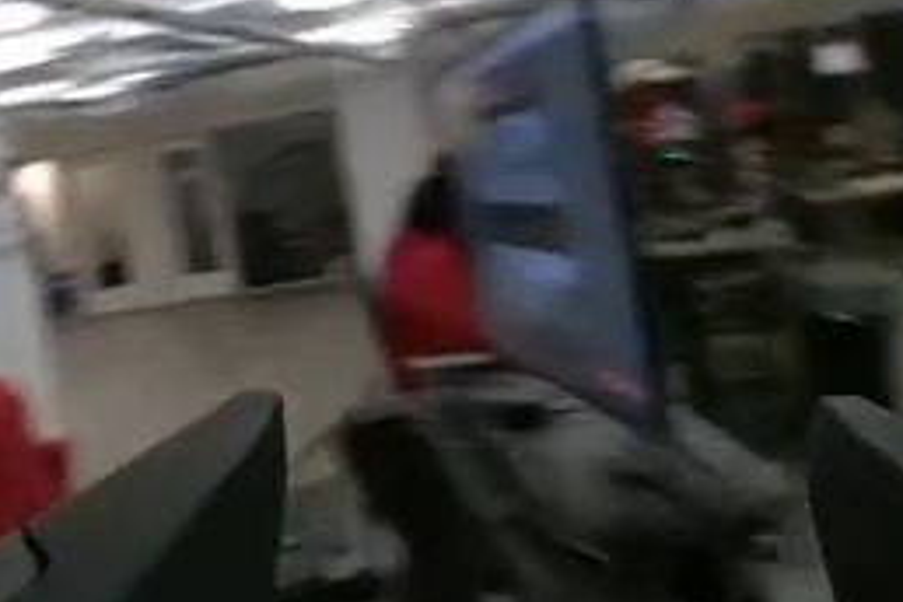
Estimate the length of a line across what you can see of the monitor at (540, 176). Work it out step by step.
True span: about 40.9 cm
Opposite edges: (514, 26), (580, 395)
Span in the image = sqrt((580 - 514)^2 + (395 - 26)^2) = 375 px
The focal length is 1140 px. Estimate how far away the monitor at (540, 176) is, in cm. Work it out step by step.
Distance = focal length * true span / span in the image = 1140 * 40.9 / 375 = 124.3 cm
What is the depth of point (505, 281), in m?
1.507
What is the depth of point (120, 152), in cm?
538.2
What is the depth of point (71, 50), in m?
5.296
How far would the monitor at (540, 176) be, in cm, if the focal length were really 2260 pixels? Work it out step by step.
Distance = focal length * true span / span in the image = 2260 * 40.9 / 375 = 246.5 cm
